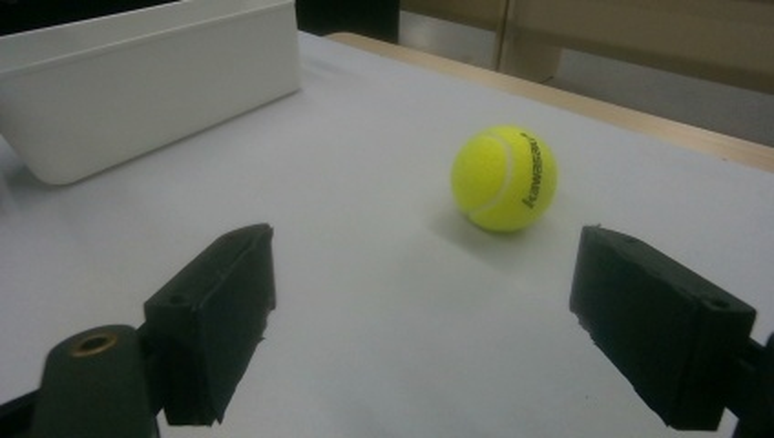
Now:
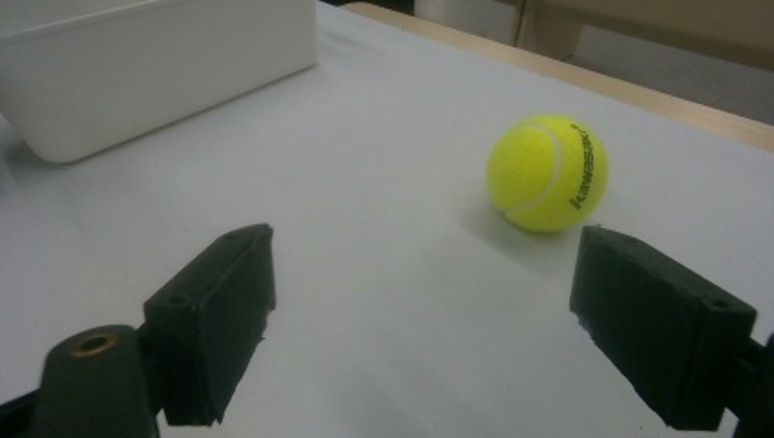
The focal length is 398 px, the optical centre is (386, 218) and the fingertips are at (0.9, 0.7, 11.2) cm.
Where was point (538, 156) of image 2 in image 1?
[492, 162]
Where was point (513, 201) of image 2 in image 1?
[474, 204]
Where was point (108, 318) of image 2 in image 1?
[107, 319]
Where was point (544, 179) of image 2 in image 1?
[499, 182]
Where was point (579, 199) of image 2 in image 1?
[531, 199]
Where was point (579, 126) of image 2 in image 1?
[528, 135]
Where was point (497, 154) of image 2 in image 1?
[458, 162]
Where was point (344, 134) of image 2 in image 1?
[324, 151]
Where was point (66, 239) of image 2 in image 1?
[65, 252]
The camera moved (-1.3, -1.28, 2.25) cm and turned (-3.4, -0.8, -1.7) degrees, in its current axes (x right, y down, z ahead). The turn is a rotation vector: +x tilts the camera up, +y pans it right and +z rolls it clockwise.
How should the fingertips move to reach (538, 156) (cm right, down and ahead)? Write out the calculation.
Same point in image 1: (492, 162)
Lens distortion: small
Without the rotation = (492, 162) rotated by (3.4, 0.8, 1.7) degrees = (501, 141)
Shift in x = 501 - 538 = -37 px
Pixels from centre = 501 - 386 = 115 px
Depth = (focal length × move right - pixels from centre × move ahead) / shift = (398 × (-1.3) - 115 × 2.25) / (-37) = (-517.4 - 258.75) / (-37) = -776.15 / (-37) = 21.0 cm
Right of the camera = (x - centre x) × depth / focal length = (538 - 386) × 21.0 / 398 = 8.0 cm
Down from the camera = (y - centre y) × depth / focal length = (156 - 218) × 21.0 / 398 = -3.3 cm
From the fingertips = (right, down, depth) - fingertips = (8.0, -3.3, 21.0) - (0.9, 0.7, 11.2) = (7.1, -4.0, 9.8) cm
Between the fingers? no
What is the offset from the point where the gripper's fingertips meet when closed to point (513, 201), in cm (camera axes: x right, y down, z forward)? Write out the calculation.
Same point in image 1: (474, 204)
Lens distortion: small
Without the rotation = (474, 204) rotated by (3.4, 0.8, 1.7) degrees = (481, 183)
Shift in x = 481 - 513 = -32 px
Pixels from centre = 481 - 386 = 95 px
Depth = (focal length × move right - pixels from centre × move ahead) / shift = (398 × (-1.3) - 95 × 2.25) / (-32) = (-517.4 - 213.75) / (-32) = -731.15 / (-32) = 22.8 cm
Right of the camera = (x - centre x) × depth / focal length = (513 - 386) × 22.8 / 398 = 7.3 cm
Down from the camera = (y - centre y) × depth / focal length = (201 - 218) × 22.8 / 398 = -1.0 cm
From the fingertips = (right, down, depth) - fingertips = (7.3, -1.0, 22.8) - (0.9, 0.7, 11.2) = (6.4, -1.7, 11.6) cm
Between the fingers? no
